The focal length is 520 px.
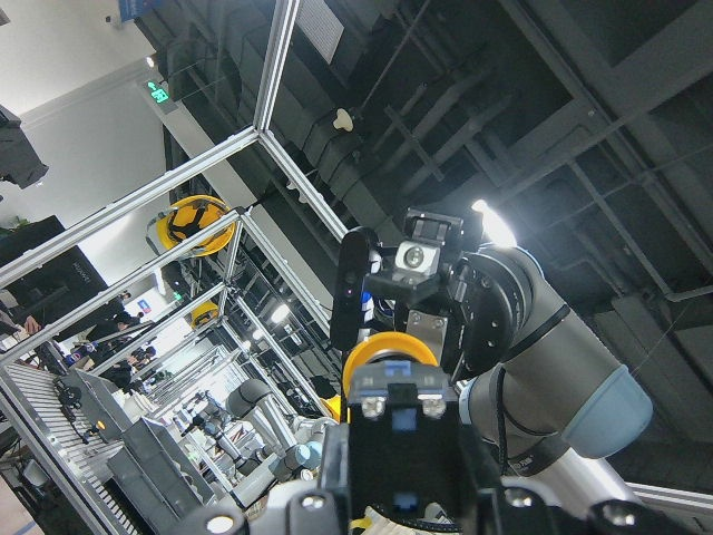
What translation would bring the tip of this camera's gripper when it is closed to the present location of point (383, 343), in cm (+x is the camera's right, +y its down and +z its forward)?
(-0.3, -2.8, 4.4)

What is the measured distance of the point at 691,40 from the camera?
94.86 inches

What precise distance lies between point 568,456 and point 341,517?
0.46 meters

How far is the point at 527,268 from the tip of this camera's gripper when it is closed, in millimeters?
297

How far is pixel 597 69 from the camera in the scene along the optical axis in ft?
9.18

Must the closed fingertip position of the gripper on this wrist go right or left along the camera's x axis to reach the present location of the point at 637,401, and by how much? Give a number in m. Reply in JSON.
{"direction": "right", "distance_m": 0.205}

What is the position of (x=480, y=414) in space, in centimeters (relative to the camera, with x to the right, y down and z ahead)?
(11.8, 14.1, 50.6)

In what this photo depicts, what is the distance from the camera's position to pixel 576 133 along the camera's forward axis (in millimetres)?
3075

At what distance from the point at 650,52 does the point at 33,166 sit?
284.8 centimetres

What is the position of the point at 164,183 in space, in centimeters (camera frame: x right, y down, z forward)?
(-46.4, -20.5, 123.0)

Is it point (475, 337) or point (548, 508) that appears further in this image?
point (475, 337)

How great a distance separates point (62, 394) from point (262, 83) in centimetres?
144.7

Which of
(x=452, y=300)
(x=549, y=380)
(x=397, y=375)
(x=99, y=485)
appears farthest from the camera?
(x=99, y=485)

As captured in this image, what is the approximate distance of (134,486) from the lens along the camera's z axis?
5.423 ft

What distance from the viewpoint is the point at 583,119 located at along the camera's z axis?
299.3cm

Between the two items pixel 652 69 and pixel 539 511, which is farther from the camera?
pixel 652 69

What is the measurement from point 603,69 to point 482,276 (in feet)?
9.77

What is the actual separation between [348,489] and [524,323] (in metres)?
0.30

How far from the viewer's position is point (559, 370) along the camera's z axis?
401 mm

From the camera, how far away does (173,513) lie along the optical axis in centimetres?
162.2

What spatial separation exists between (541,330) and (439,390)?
289 mm

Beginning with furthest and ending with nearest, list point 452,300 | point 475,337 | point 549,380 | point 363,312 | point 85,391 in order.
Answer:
point 85,391 → point 549,380 → point 363,312 → point 475,337 → point 452,300

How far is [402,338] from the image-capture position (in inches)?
8.05

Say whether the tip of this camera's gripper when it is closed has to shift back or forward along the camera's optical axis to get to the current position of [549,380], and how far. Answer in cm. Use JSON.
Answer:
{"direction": "forward", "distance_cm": 24.5}

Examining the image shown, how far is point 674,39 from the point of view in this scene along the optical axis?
2457 mm

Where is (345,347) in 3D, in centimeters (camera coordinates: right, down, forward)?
(-0.9, 5.4, 35.6)

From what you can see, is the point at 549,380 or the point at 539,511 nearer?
the point at 539,511
